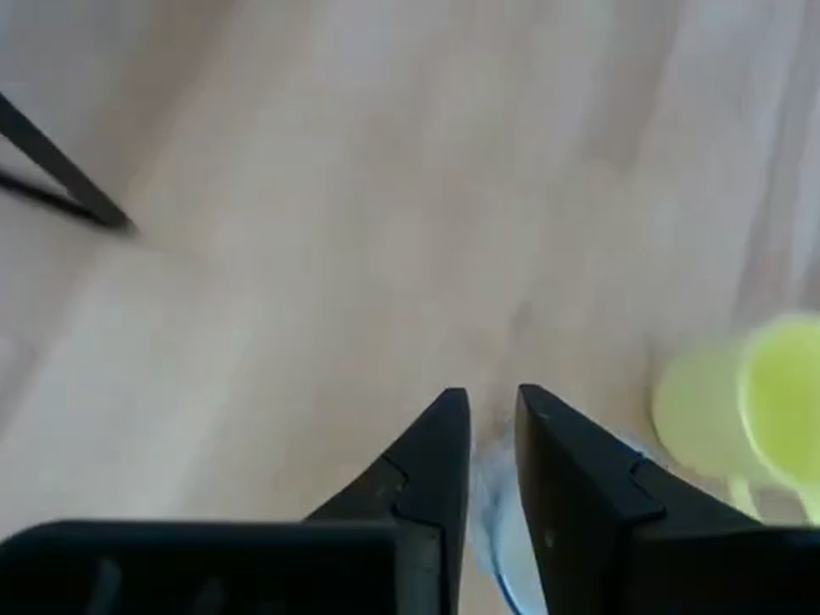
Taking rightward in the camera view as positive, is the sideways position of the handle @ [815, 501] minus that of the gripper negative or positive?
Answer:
Positive
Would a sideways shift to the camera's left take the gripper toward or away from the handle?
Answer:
Away from
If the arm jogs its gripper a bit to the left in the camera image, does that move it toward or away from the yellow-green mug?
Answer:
Away from
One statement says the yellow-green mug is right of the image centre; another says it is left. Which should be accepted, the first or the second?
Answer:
The first
